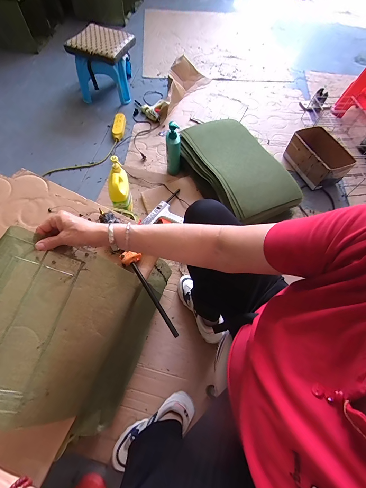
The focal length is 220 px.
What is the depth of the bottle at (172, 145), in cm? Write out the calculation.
Endpoints: (173, 121), (172, 175)
Real span ≈ 25.4 cm
Span in pixels = √((173 - 172)² + (175 - 121)²) = 54 px
Distance from the camera = focal length · real span / span in pixels = 220 · 25.4 / 54 = 103.5 cm
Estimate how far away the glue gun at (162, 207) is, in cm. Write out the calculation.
Endpoints: (141, 222), (183, 221)
Real span ≈ 19.1 cm
Span in pixels = √((183 - 141)² + (222 - 221)²) = 42 px
Distance from the camera = focal length · real span / span in pixels = 220 · 19.1 / 42 = 100.0 cm
